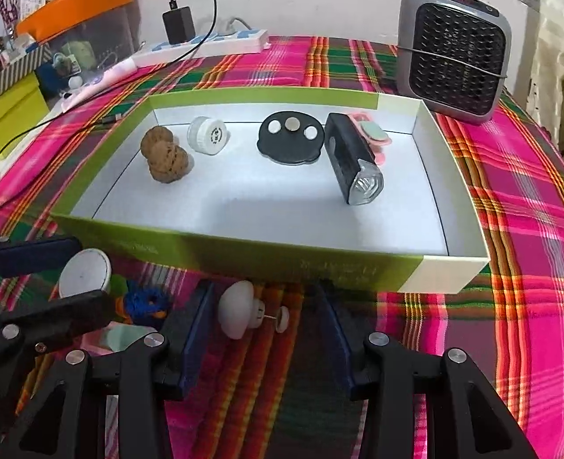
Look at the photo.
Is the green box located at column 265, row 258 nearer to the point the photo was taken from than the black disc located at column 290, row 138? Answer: Yes.
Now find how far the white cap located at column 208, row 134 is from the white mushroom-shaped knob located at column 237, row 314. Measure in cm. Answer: 13.1
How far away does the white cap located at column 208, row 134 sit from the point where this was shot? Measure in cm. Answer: 18.2
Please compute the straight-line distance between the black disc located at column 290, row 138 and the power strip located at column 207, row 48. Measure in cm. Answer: 31.2
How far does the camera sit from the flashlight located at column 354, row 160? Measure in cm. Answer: 14.8
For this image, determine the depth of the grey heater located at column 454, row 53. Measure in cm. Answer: 17.4
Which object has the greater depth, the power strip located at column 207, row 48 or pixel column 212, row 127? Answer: power strip located at column 207, row 48
